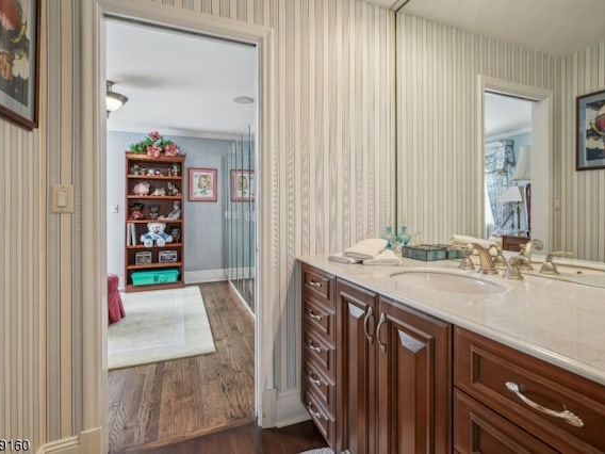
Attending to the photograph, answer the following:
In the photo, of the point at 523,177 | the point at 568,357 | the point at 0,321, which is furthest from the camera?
the point at 523,177

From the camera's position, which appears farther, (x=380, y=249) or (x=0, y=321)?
(x=380, y=249)

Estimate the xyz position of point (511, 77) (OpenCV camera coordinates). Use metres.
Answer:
(0.88, -0.63, 1.35)

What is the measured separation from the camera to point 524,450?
0.65m

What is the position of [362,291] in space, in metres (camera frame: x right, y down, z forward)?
(0.23, 0.24, 1.24)

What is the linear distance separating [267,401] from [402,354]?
1.04m

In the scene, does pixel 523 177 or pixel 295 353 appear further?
pixel 295 353

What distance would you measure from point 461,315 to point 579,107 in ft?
2.93

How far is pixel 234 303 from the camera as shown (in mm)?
4152

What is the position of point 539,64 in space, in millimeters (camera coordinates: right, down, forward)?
(913, -625, 1237)

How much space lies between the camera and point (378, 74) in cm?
202

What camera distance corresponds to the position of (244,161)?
3.97 m

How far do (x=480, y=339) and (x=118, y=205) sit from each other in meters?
5.31

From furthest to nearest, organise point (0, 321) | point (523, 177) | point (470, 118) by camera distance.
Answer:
point (470, 118)
point (523, 177)
point (0, 321)

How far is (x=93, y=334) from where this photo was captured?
151 centimetres

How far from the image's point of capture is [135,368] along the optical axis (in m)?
2.43

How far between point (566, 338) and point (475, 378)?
217 mm

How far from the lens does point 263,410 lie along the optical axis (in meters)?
1.77

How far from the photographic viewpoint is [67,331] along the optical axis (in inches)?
58.5

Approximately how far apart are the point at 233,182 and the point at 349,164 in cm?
294

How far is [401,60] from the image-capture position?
202cm

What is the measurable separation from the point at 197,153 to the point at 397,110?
4.00 metres

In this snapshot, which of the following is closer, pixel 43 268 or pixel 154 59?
pixel 43 268
